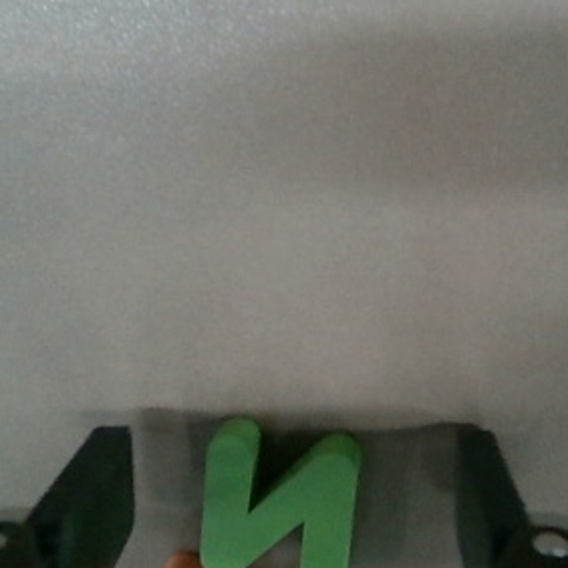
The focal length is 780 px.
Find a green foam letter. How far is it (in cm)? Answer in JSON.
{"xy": [315, 498], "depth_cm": 15.1}
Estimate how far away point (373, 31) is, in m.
0.140
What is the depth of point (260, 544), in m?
0.155
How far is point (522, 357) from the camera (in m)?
0.150
